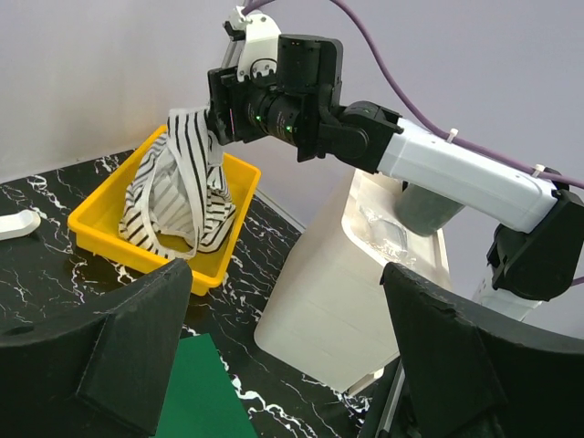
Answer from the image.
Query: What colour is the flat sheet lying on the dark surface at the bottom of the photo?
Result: Dark green
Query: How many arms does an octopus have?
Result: Eight
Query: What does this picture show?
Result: A black and white robot arm holds a striped cloth over a yellow bin on a dark marbled surface, with a white container standing nearby.
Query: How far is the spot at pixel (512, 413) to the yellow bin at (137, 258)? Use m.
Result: 0.563 m
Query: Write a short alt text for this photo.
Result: A robot arm handling a striped cloth at a yellow bin.
